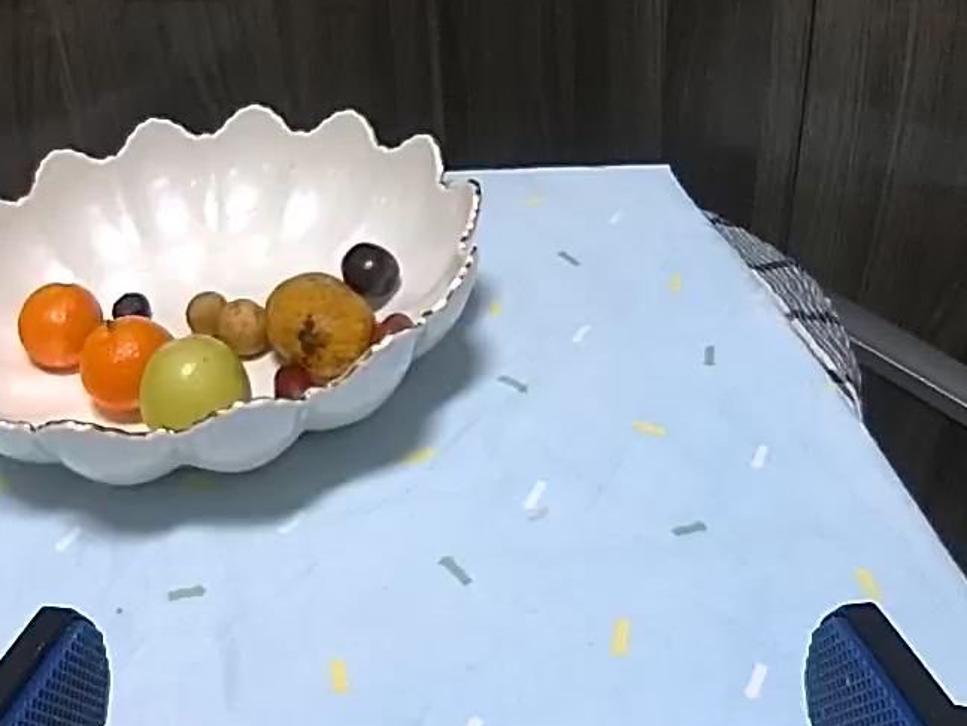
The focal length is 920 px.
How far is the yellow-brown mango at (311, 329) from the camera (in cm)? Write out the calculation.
Physical size: about 4.6 cm
Edge pixels: (279, 362), (353, 288)
Apparent size = sqrt((353 - 279)^2 + (362 - 288)^2) = 105 px
Distance from the camera = focal length * physical size / apparent size = 920 * 4.6 / 105 = 40.3 cm
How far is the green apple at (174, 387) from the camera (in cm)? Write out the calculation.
Physical size: about 4.6 cm
Edge pixels: (140, 404), (238, 358)
Apparent size = sqrt((238 - 140)^2 + (404 - 358)^2) = 108 px
Distance from the camera = focal length * physical size / apparent size = 920 * 4.6 / 108 = 39.2 cm
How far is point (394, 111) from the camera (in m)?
0.807
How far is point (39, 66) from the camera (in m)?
0.598
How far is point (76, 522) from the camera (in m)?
0.360
